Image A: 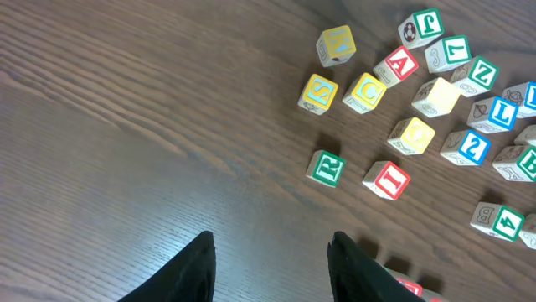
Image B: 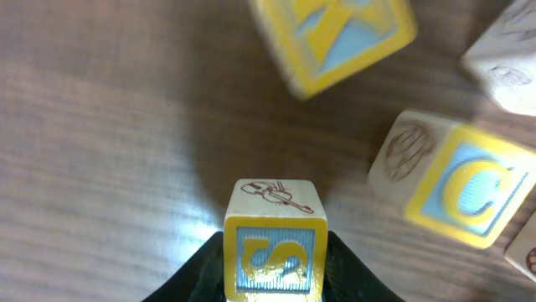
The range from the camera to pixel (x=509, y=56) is 3.0 inches.
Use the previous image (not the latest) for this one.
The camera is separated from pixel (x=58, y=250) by 11.0 inches.
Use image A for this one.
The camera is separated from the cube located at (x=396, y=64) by 11.4 inches.
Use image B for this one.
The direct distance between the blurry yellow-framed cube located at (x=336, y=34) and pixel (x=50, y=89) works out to 4.0 inches.
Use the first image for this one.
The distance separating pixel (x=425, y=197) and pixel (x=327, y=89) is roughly 6.8 inches.
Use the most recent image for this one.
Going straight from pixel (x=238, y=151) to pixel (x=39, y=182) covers 3.2 inches.
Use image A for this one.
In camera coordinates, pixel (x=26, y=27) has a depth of 11.4 inches.
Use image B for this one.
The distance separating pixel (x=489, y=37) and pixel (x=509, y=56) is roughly 0.6 inches.
